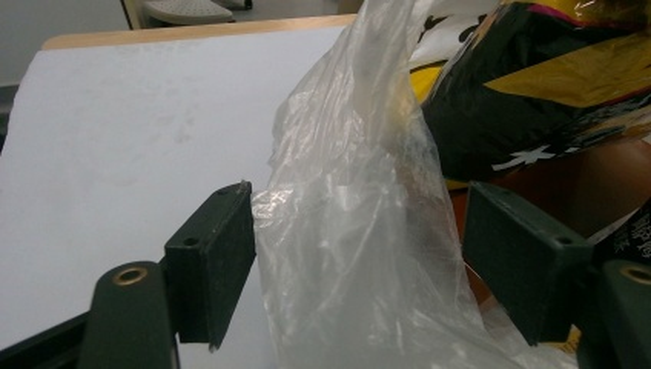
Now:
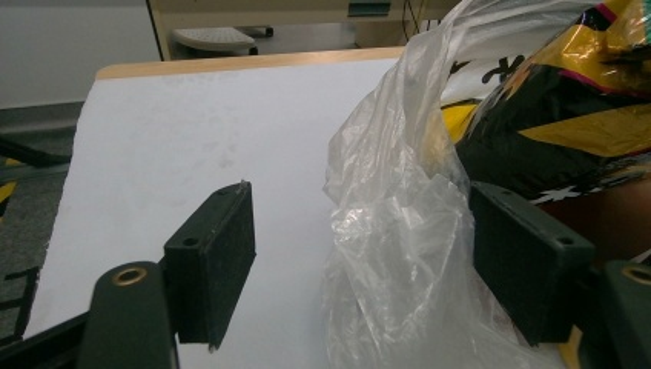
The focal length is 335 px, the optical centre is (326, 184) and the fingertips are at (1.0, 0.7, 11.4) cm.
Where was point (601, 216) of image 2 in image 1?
[578, 181]
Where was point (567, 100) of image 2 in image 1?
[537, 41]
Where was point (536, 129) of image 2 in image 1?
[503, 79]
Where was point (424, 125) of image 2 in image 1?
[386, 87]
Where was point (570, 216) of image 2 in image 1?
[544, 182]
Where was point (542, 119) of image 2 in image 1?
[510, 66]
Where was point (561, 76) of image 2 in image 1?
[530, 12]
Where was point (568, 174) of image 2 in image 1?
[540, 131]
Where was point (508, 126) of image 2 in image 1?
[474, 79]
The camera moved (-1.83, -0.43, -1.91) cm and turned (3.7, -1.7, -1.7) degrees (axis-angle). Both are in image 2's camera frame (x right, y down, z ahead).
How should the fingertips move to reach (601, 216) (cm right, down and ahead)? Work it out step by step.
Match in image 1: (578, 181)
Lens distortion: small
With the camera's turn undone = (578, 181) rotated by (-3.7, 1.7, 1.7) degrees = (594, 211)
Shift in x = 594 - 601 = -7 px, too small to triangulate
Estimated depth ≈ 20.1 cm
Right of the camera ≈ 16.7 cm
Down from the camera ≈ 1.9 cm
From the fingertips = (right, down, depth) - fingertips = (16.7, 1.9, 20.1) - (1.0, 0.7, 11.4) = (15.7, 1.2, 8.7) cm
Would the fingertips close on that exact spot? no
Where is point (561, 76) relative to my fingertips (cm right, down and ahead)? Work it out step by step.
Match in image 1: (530, 12)
Lens distortion: small
With the camera's turn undone = (530, 12) rotated by (-3.7, 1.7, 1.7) degrees = (542, 42)
Shift in y = 42 - 76 = -34 px
Pixels from centre = 42 - 184 = -142 px
Depth = (focal length · move down - pixels from centre · move ahead) / shift = (335 · (-0.43) - (-142) · (-1.91)) / (-34) = (-144.05 - 271.22) / (-34) = -415.27 / (-34) = 12.2 cm
Right of the camera ≈ 8.7 cm
Down from the camera ≈ -4.0 cm
From the fingertips = (right, down, depth) - fingertips = (8.7, -4.0, 12.2) - (1.0, 0.7, 11.4) = (7.7, -4.7, 0.8) cm
Would the fingertips close on that exact spot? no
